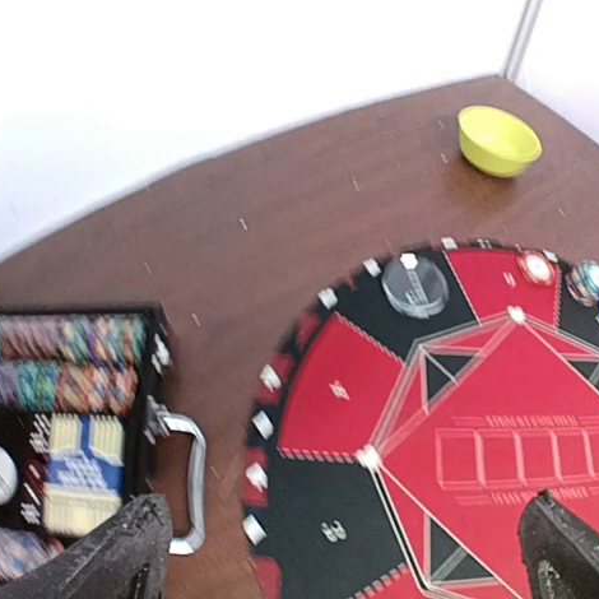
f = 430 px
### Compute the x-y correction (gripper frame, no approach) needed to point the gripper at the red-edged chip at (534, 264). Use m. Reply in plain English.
It's 0.21 metres to the right and 0.06 metres down in the gripper's frame.

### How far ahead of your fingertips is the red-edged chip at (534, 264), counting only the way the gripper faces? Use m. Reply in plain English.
Estimated 0.36 metres.

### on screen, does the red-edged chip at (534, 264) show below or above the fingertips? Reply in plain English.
In the image, the red-edged chip at (534, 264) is above the fingertips.

